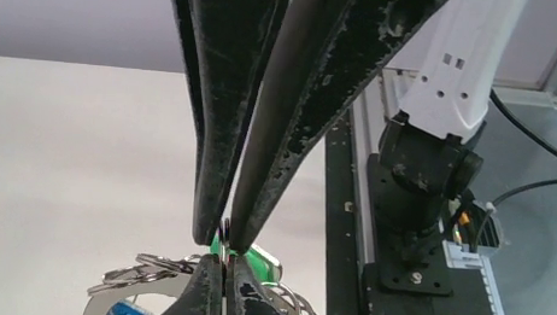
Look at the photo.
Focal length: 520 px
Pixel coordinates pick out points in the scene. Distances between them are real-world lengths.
**Report the point-to-point distance between the spot at 27,115 and the spot at 525,40. Tell me briefly.**
About 0.687 m, straight-line.

**Estimate the real-world distance between the spot at 40,3 and the spot at 87,286. Answer in a sentence.**
They're about 0.486 m apart.

**Calculate the distance from the spot at 263,311 to the spot at 241,213. Tell me briefly.**
About 0.043 m, straight-line.

**Are the camera and the spot at 87,286 less than 1 m apart?**
Yes

**is the spot at 263,311 more distant from the lens than the spot at 241,213**
No

